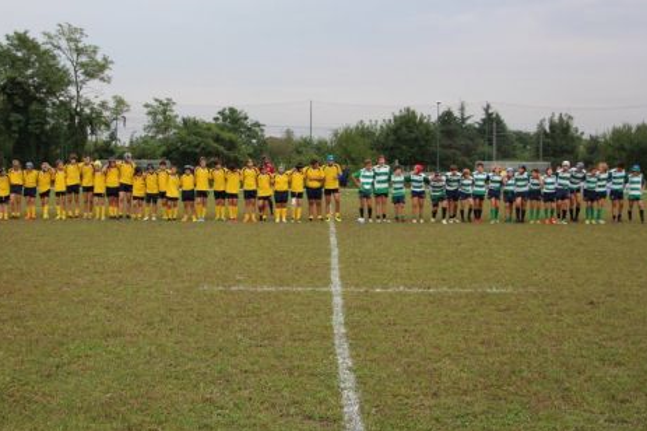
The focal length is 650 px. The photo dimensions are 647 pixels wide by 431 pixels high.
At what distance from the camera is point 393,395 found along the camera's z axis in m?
4.71

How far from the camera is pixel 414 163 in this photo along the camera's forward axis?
161 feet

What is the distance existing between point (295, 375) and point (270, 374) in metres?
0.20

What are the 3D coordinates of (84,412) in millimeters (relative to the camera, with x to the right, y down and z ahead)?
(-1619, 1330, 4350)

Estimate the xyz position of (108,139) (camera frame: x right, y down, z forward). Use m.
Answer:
(-17.95, -6.35, 53.17)

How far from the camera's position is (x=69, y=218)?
59.1 ft

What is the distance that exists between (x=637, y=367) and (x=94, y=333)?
480 centimetres

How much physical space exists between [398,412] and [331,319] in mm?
2424

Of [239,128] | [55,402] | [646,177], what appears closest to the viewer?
[55,402]

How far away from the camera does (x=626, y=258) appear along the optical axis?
11.3 meters

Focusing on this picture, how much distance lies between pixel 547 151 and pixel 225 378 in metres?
56.1

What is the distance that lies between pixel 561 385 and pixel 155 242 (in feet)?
31.1

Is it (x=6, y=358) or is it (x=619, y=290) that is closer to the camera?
(x=6, y=358)

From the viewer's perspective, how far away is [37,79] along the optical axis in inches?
1776

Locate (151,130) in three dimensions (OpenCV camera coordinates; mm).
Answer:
(-15441, -7591, 57397)

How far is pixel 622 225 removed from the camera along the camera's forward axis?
17512 millimetres

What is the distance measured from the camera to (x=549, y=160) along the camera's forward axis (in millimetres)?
54892

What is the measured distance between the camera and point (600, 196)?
18330 mm

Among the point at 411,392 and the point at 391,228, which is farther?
the point at 391,228

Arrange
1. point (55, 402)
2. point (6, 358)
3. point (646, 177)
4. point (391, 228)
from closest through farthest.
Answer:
1. point (55, 402)
2. point (6, 358)
3. point (391, 228)
4. point (646, 177)

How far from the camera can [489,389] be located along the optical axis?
15.9 feet

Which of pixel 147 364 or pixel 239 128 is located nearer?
pixel 147 364

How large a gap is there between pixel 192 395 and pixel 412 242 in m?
9.04
